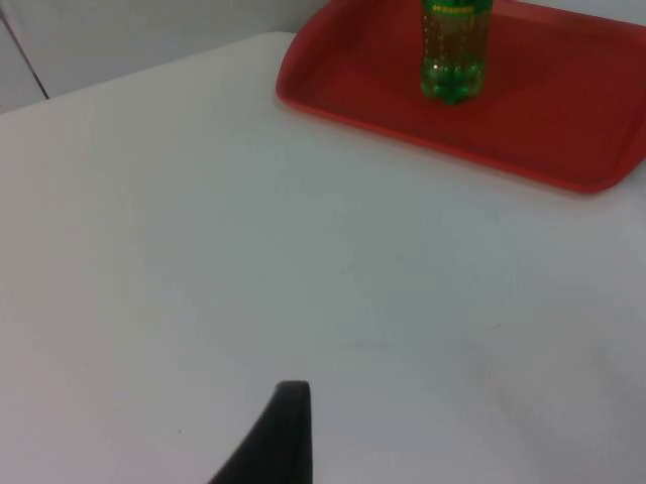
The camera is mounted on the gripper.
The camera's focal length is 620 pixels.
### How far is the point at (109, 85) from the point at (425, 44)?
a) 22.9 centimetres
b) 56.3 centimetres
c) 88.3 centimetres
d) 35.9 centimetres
d

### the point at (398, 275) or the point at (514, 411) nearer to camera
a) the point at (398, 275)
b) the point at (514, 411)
b

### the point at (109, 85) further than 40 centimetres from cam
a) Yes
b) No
a

